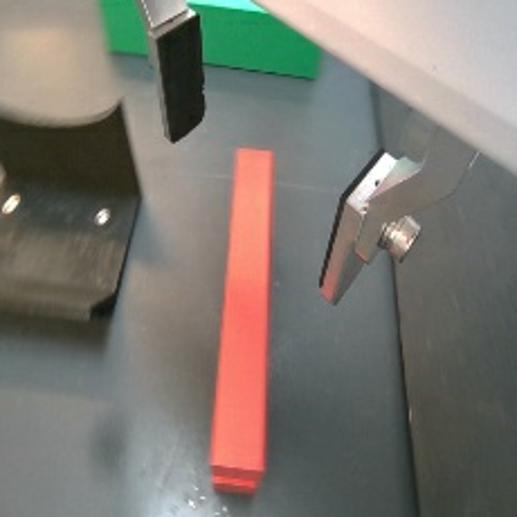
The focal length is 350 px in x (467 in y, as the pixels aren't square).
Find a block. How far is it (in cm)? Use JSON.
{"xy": [239, 419], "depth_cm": 16.3}
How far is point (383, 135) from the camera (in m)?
0.325
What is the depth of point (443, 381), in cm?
21.1
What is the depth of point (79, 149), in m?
0.264
